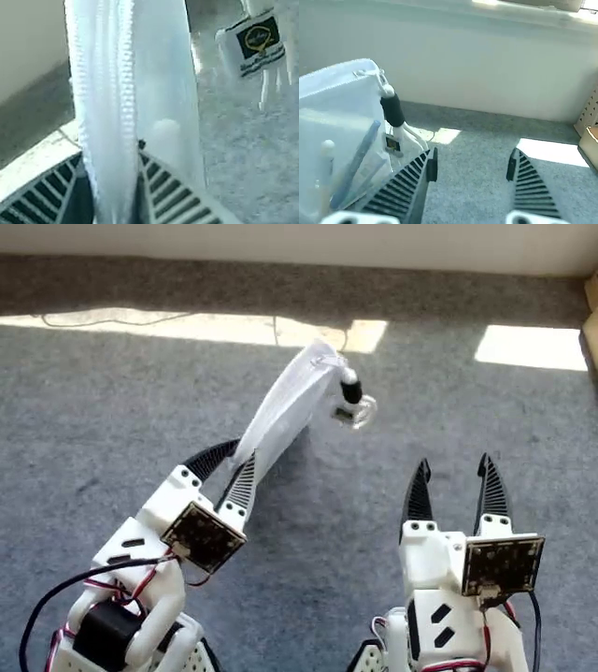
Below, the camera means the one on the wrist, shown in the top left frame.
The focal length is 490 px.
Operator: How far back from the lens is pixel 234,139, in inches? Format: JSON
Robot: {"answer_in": 13.7}
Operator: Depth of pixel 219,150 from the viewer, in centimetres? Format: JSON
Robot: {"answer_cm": 34.7}
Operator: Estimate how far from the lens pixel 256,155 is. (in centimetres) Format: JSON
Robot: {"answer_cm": 33.2}
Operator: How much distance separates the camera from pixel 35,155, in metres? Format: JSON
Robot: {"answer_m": 0.417}
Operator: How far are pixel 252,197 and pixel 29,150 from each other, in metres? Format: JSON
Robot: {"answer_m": 0.202}
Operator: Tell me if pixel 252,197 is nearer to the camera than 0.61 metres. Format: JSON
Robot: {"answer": true}
